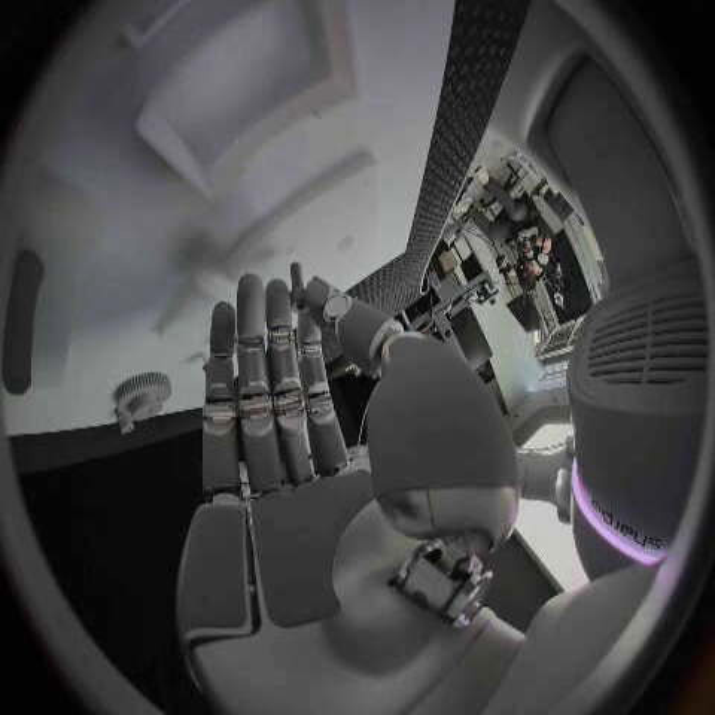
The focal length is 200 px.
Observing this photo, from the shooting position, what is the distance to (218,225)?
0.087m

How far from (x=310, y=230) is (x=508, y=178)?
9.646 ft

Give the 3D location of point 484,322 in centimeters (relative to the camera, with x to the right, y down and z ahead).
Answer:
(221.3, -45.5, 288.9)

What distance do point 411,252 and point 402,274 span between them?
0.068 meters

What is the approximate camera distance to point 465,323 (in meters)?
1.323

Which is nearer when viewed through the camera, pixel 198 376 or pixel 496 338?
pixel 198 376

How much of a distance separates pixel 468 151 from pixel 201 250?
0.238m

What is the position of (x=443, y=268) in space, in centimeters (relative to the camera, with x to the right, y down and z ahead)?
(63.2, -48.6, 125.3)

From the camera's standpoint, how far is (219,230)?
89 millimetres

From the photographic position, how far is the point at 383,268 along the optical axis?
0.924 ft

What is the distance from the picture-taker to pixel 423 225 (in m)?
0.234

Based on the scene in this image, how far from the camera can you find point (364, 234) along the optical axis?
0.176m

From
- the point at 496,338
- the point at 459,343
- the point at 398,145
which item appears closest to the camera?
the point at 398,145

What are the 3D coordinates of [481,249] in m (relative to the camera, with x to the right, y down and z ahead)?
(1.773, -1.170, 2.247)

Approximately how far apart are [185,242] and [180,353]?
0.114 metres

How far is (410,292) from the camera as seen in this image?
20.29 inches

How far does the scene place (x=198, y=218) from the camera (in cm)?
7.5

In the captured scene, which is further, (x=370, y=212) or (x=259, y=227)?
(x=370, y=212)

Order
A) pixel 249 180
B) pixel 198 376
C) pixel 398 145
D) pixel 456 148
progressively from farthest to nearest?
pixel 198 376 → pixel 456 148 → pixel 398 145 → pixel 249 180

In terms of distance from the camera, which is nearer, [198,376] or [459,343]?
[198,376]

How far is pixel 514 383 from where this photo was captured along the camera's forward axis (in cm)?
291.2

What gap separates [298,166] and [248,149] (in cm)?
3.0

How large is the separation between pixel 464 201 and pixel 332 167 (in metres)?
2.378
